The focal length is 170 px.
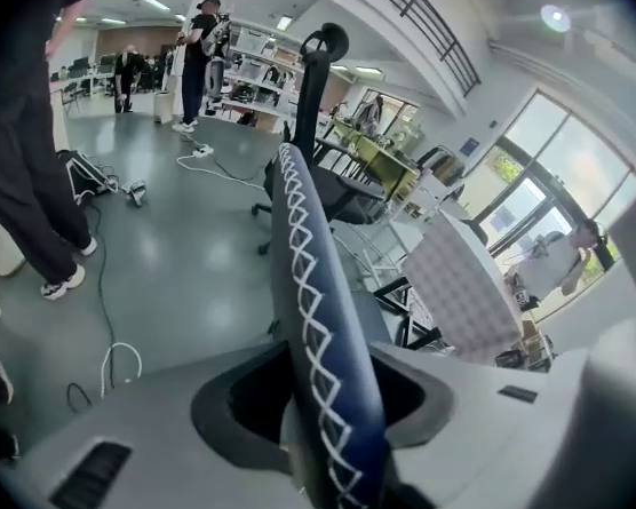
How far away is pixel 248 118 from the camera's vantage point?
2.489 metres

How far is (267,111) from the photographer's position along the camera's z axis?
2356 millimetres

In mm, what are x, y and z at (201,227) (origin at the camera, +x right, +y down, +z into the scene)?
(-740, -178, 988)

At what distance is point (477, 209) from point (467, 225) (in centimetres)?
325.7

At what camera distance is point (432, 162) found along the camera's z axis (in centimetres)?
326.6

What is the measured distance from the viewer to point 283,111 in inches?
95.14

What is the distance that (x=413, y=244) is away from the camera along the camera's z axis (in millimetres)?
1080

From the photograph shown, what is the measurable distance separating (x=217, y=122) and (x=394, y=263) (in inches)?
126.50

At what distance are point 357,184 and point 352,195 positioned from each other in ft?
0.169

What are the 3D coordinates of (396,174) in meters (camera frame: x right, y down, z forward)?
(0.879, -0.915, 1.758)

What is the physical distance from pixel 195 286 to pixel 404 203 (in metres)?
1.350

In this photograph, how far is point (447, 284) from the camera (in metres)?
0.699

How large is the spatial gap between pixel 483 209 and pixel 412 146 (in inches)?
97.94

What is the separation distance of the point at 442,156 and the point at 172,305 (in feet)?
16.245

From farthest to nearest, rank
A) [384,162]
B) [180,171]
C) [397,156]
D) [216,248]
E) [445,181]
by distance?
[445,181]
[384,162]
[397,156]
[180,171]
[216,248]

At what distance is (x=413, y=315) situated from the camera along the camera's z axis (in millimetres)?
1237

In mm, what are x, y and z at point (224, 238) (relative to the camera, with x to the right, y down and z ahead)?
(-581, -102, 1010)

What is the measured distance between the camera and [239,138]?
1996 millimetres

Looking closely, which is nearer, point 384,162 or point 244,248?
point 244,248

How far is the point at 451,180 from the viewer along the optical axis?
304.8cm

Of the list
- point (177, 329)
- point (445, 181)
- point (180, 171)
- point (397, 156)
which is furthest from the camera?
point (445, 181)

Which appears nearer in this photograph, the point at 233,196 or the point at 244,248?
the point at 244,248

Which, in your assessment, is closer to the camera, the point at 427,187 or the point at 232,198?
the point at 427,187
